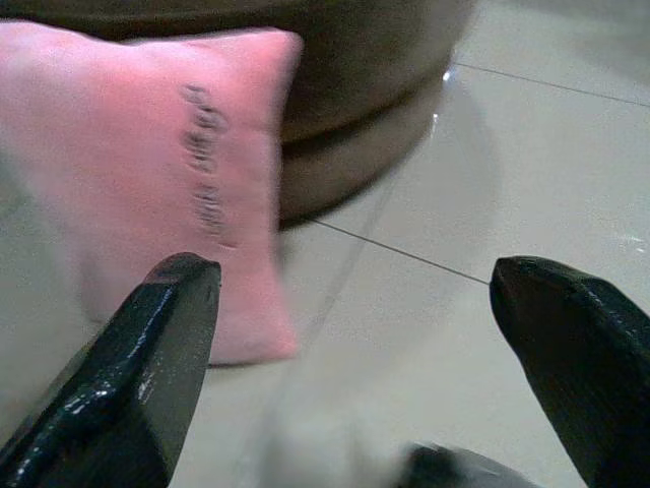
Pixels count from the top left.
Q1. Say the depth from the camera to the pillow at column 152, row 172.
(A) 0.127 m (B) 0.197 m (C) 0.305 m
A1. (C)

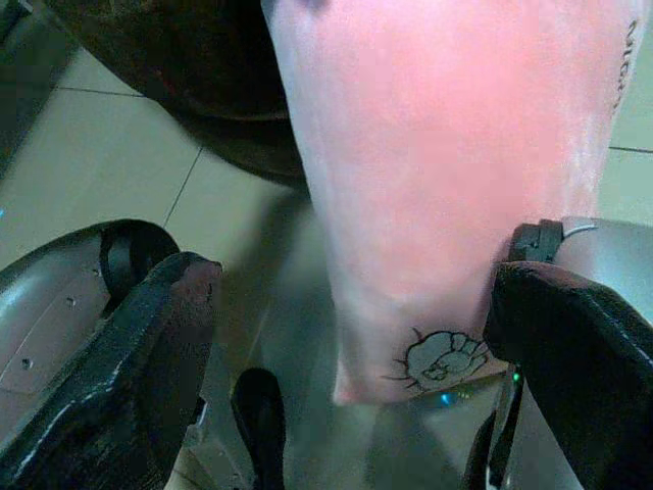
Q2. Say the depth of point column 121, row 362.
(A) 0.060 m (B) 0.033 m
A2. (A)

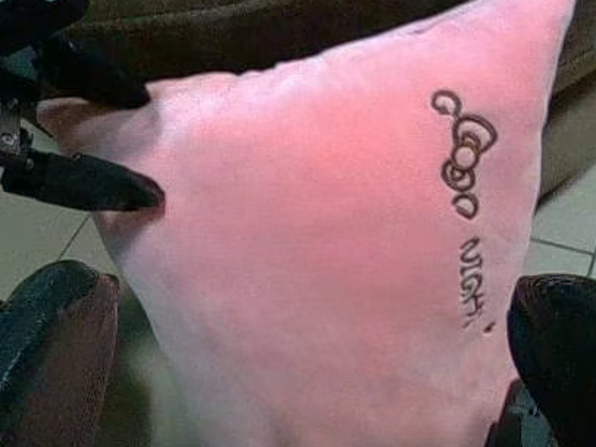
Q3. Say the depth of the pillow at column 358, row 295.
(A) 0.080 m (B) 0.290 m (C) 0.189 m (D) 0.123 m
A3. (B)

